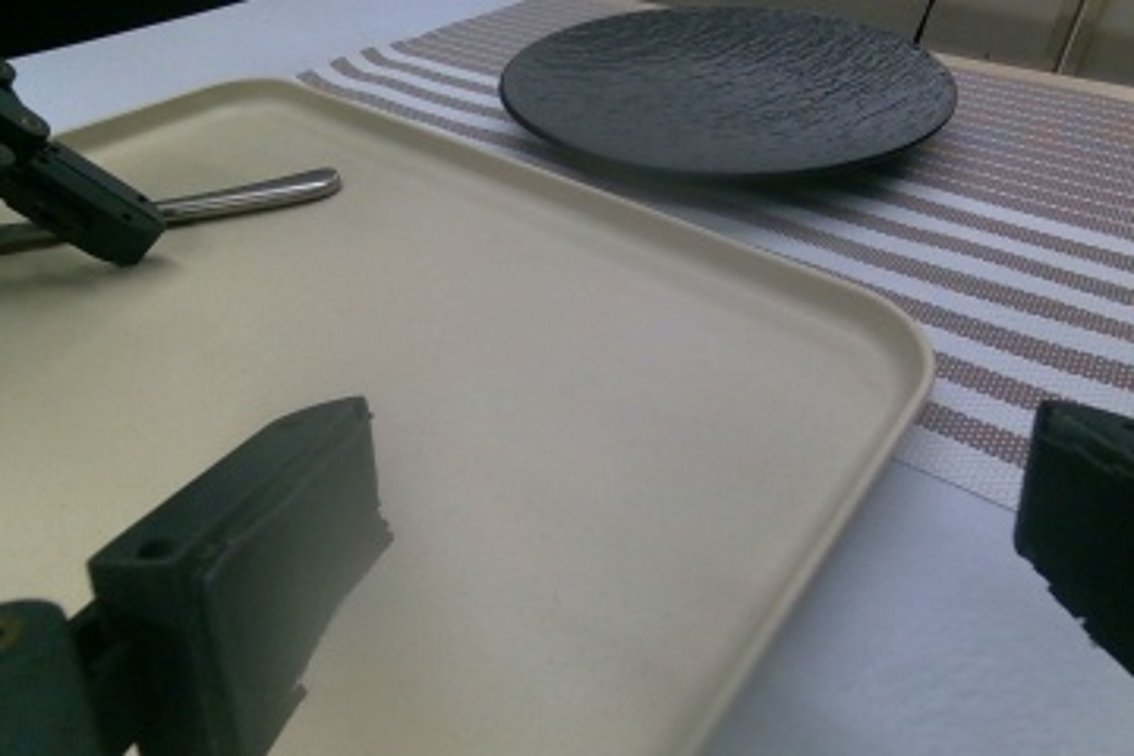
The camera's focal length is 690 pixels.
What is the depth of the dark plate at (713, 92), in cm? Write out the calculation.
True size ≈ 21.1 cm
Edge pixels: (502, 92), (956, 92)
Size in the image = 956 - 502 = 454 px
Depth = focal length · true size / size in the image = 690 · 21.1 / 454 = 32.1 cm
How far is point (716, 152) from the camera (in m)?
0.29
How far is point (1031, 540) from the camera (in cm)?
9.2
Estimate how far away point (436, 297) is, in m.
0.24
